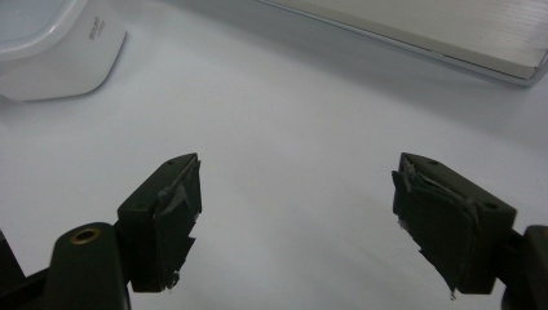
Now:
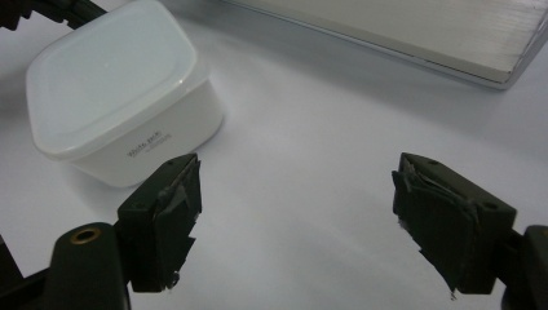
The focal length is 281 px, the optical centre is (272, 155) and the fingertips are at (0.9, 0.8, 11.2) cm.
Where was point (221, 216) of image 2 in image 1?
[219, 213]
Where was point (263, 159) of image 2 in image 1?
[260, 154]
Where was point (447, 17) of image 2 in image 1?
[467, 9]
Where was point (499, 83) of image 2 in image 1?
[523, 79]
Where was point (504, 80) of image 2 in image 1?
[529, 76]
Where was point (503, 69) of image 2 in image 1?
[529, 64]
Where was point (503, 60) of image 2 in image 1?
[528, 54]
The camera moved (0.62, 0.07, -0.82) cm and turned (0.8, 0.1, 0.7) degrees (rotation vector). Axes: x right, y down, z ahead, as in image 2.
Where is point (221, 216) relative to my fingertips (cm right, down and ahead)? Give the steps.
In image 1: (219, 213)
Lens distortion: small
With the camera's turn undone = (219, 213) rotated by (-0.8, -0.1, -0.7) degrees = (219, 218)
Parallax in x = 219 - 221 = -2 px, too small to triangulate
Estimated depth: about 18.8 cm
Right of the camera = (x - centre x) * depth / focal length = (221 - 272) * 18.8 / 281 = -3.4 cm
Down from the camera = (y - centre y) * depth / focal length = (216 - 155) * 18.8 / 281 = 4.1 cm
From the fingertips = (right, down, depth) - fingertips = (-3.4, 4.1, 18.8) - (0.9, 0.8, 11.2) = (-4.3, 3.3, 7.6) cm
Would the fingertips close on that exact spot? no
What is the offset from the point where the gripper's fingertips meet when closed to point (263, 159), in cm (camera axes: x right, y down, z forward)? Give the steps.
In image 1: (260, 154)
Lens distortion: small
With the camera's turn undone = (260, 154) rotated by (-0.8, -0.1, -0.7) degrees = (260, 158)
Parallax in x = 260 - 263 = -3 px, too small to triangulate
Estimated depth: about 20.3 cm
Right of the camera = (x - centre x) * depth / focal length = (263 - 272) * 20.3 / 281 = -0.7 cm
Down from the camera = (y - centre y) * depth / focal length = (159 - 155) * 20.3 / 281 = 0.3 cm
From the fingertips = (right, down, depth) - fingertips = (-0.7, 0.3, 20.3) - (0.9, 0.8, 11.2) = (-1.6, -0.5, 9.1) cm
Would the fingertips close on that exact spot? no
